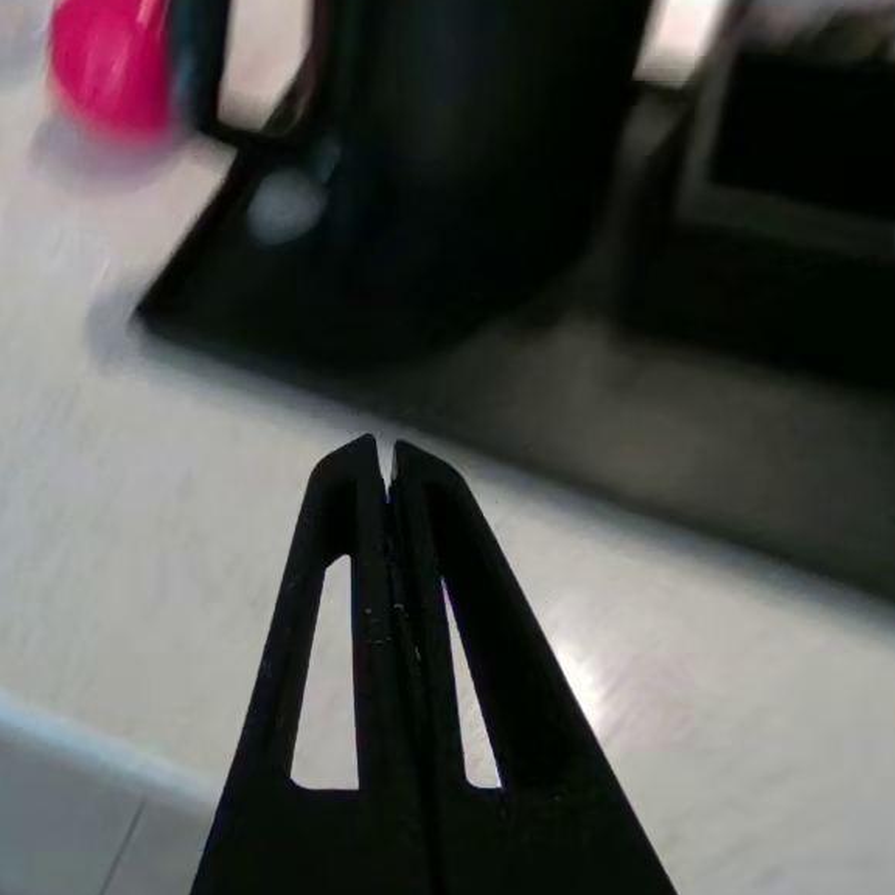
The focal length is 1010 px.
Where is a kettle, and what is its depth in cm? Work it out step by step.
Pixel: (445, 125)
Endpoints: (210, 136), (619, 136)
Span in pixels = 619 − 210 = 409 px
Real span ≈ 16.2 cm
Depth = focal length × real span / span in pixels = 1010 × 16.2 / 409 = 40.0 cm
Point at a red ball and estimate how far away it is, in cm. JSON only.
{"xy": [106, 31], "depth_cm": 42.8}
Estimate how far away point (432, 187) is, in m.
0.388
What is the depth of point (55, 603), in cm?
36.5
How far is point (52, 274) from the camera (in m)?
0.443
